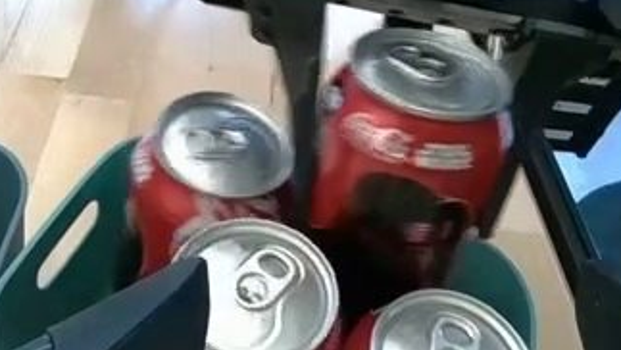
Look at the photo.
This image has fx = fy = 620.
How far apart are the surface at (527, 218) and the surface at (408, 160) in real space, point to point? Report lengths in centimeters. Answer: 24.9 cm
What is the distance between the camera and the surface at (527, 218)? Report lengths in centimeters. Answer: 42.2 cm
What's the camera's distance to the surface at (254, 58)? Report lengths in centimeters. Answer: 48.2 cm
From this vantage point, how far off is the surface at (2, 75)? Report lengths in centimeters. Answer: 41.8 cm
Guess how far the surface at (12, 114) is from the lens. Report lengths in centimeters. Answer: 39.7 cm
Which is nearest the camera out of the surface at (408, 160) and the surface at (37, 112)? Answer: the surface at (408, 160)
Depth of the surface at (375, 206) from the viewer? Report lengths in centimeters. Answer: 21.9 cm
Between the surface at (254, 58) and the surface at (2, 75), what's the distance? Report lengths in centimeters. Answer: 17.7 cm
